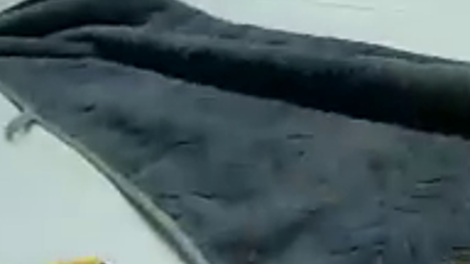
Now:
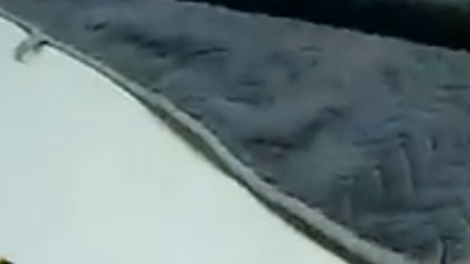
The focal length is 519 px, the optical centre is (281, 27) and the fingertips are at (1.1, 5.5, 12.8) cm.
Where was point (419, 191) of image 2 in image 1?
out of view
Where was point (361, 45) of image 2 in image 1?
[349, 131]
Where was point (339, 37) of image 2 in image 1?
[327, 123]
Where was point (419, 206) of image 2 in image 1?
out of view
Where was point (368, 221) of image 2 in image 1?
out of view
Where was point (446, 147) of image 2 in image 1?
[426, 253]
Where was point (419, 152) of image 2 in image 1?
[397, 260]
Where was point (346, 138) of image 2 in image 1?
[323, 243]
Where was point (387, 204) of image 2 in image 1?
out of view
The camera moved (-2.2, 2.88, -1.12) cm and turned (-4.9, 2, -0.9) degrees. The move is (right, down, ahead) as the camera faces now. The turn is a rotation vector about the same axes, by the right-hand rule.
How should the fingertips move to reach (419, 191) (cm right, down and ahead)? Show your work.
Match in image 1: out of view, so can't triangulate
Depth ≈ 21.4 cm
Right of the camera ≈ 6.1 cm
Down from the camera ≈ 7.2 cm
From the fingertips = (right, down, depth) - fingertips = (6.1, 7.2, 21.4) - (1.1, 5.5, 12.8) = (5.0, 1.7, 8.6) cm
Would closing now pinch that exact spot? no
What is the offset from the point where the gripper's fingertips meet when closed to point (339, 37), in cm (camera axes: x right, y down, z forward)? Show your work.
Match in image 1: (327, 123)
Lens distortion: small
With the camera's turn undone = (327, 123) rotated by (4.9, -2, 0.9) degrees = (307, 78)
Parallax in y = 78 - 37 = 41 px
Pixels from centre = 78 - 27 = 51 px
Depth = (focal length × move down - pixels from centre × move ahead) / parallax = (519 × 2.88 - 51 × (-1.12)) / 41 = (1494.72 - (-57.12)) / 41 = 1551.84 / 41 = 37.8 cm
Right of the camera = (x - centre x) × depth / focal length = (339 - 281) × 37.8 / 519 = 4.2 cm
Down from the camera = (y - centre y) × depth / focal length = (37 - 27) × 37.8 / 519 = 0.7 cm
From the fingertips = (right, down, depth) - fingertips = (4.2, 0.7, 37.8) - (1.1, 5.5, 12.8) = (3.1, -4.8, 25.0) cm
Would closing now pinch that exact spot? no
